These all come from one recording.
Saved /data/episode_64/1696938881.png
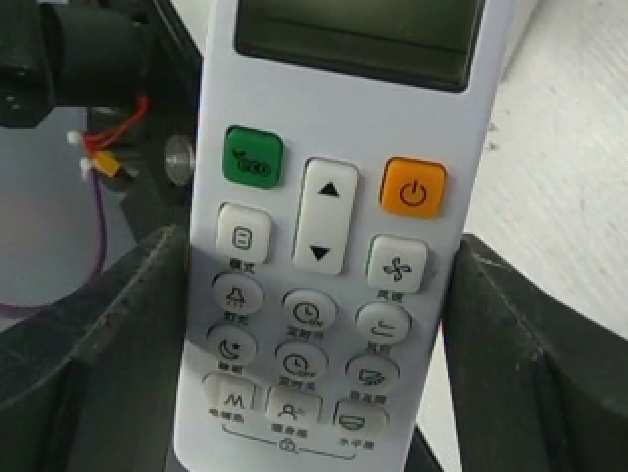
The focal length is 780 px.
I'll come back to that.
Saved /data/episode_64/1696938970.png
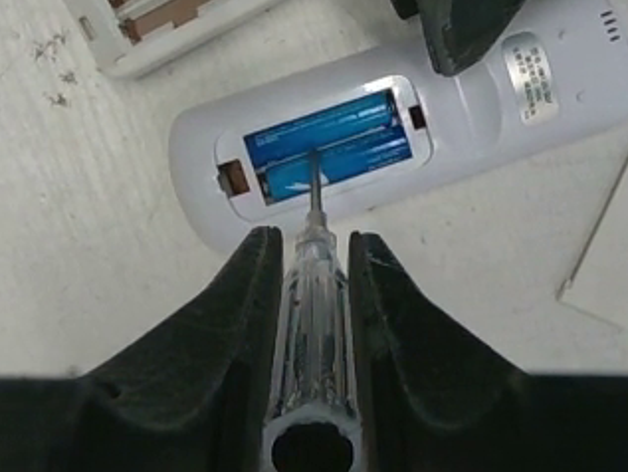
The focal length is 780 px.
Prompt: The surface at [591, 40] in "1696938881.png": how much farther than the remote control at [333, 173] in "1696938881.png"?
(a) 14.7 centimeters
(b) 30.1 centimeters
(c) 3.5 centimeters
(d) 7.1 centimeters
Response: a

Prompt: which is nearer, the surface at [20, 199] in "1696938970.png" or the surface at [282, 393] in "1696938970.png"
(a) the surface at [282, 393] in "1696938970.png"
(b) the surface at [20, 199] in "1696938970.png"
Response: a

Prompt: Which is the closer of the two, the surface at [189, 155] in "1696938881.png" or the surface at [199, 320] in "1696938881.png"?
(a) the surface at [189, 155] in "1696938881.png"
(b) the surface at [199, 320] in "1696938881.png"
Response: b

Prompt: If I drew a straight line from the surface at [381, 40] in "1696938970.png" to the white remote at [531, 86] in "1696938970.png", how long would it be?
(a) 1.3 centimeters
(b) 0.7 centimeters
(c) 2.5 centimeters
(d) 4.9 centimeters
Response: d

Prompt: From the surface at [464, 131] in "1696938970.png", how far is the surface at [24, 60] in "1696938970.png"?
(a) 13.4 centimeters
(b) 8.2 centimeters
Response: a

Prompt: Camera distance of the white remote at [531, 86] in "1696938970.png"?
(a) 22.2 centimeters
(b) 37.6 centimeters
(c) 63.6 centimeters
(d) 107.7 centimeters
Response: a

